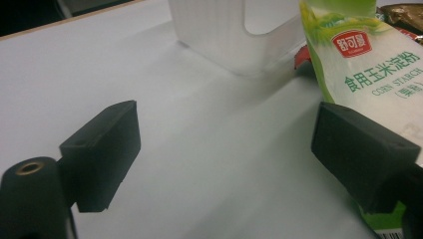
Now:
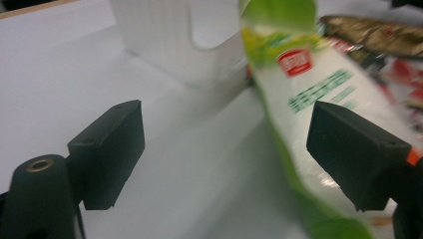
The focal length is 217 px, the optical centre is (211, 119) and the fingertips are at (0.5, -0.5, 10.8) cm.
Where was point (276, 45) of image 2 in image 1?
[332, 25]
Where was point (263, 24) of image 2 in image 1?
[319, 6]
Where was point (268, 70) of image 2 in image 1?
[323, 49]
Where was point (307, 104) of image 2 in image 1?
[367, 83]
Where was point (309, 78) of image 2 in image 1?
[368, 59]
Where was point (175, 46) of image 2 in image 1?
[226, 34]
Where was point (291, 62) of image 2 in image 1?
[348, 43]
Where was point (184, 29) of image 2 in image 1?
[236, 17]
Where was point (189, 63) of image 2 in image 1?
[238, 50]
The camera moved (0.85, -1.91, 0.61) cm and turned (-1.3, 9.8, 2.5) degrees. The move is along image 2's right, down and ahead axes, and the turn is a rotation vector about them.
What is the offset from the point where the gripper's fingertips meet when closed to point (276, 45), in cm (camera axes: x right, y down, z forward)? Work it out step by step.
In image 1: (332, 25)
Lens distortion: small
With the camera's turn undone = (332, 25) rotated by (1.3, -9.8, -2.5) degrees = (284, 22)
Disparity in y = 22 - 45 = -23 px
Pixels from centre = 22 - 119 = -97 px
Depth = (focal length · move down - pixels from centre · move ahead) / disparity = (217 · (-1.91) - (-97) · 0.61) / (-23) = (-414.47 - (-59.17)) / (-23) = -355.3 / (-23) = 15.4 cm
Right of the camera = (x - centre x) · depth / focal length = (276 - 211) · 15.4 / 217 = 4.6 cm
Down from the camera = (y - centre y) · depth / focal length = (45 - 119) · 15.4 / 217 = -5.3 cm
From the fingertips = (right, down, depth) - fingertips = (4.6, -5.3, 15.4) - (0.5, -0.5, 10.8) = (4.1, -4.8, 4.6) cm
Between the fingers? no
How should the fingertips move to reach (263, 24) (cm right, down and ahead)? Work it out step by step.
In image 1: (319, 6)
Lens distortion: small
With the camera's turn undone = (319, 6) rotated by (1.3, -9.8, -2.5) degrees = (272, 4)
Disparity in y = 4 - 24 = -20 px
Pixels from centre = 4 - 119 = -115 px
Depth = (focal length · move down - pixels from centre · move ahead) / disparity = (217 · (-1.91) - (-115) · 0.61) / (-20) = (-414.47 - (-70.15)) / (-20) = -344.32 / (-20) = 17.2 cm
Right of the camera = (x - centre x) · depth / focal length = (263 - 211) · 17.2 / 217 = 4.1 cm
Down from the camera = (y - centre y) · depth / focal length = (24 - 119) · 17.2 / 217 = -7.5 cm
From the fingertips = (right, down, depth) - fingertips = (4.1, -7.5, 17.2) - (0.5, -0.5, 10.8) = (3.6, -7.0, 6.4) cm
Between the fingers? no
